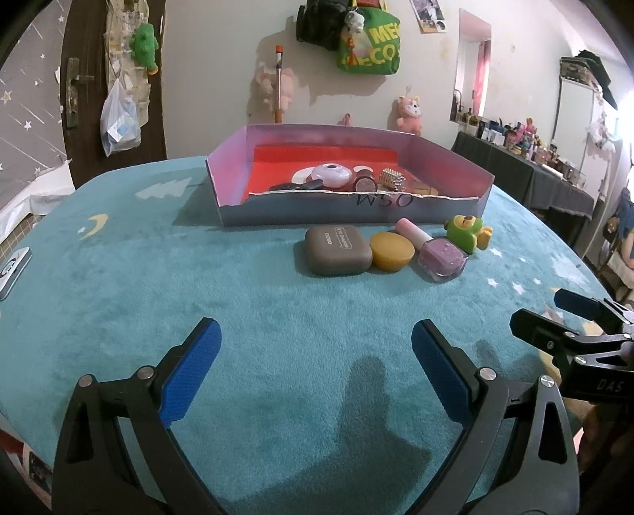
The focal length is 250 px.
The breadth of the rounded grey case is about 4.9 centimetres.
The straight-line distance between the yellow disc at [392, 250] and the shallow cardboard box at [349, 208] is 6.3 centimetres.
The scene depth at the yellow disc is 18.3 centimetres.
Ranking the rounded grey case and the shallow cardboard box by depth, the farther comes out as the shallow cardboard box.
